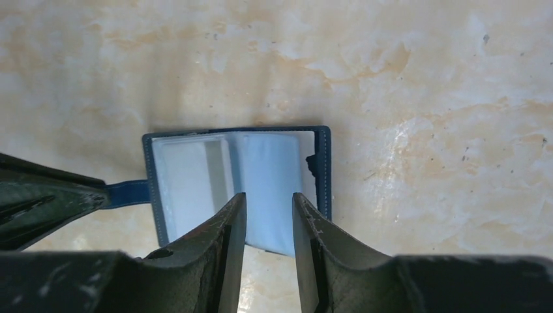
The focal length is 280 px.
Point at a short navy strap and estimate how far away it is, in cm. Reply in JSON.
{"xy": [129, 192], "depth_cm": 23.2}
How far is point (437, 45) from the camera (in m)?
0.196
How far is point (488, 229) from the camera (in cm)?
21.7
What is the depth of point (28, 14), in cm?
24.1
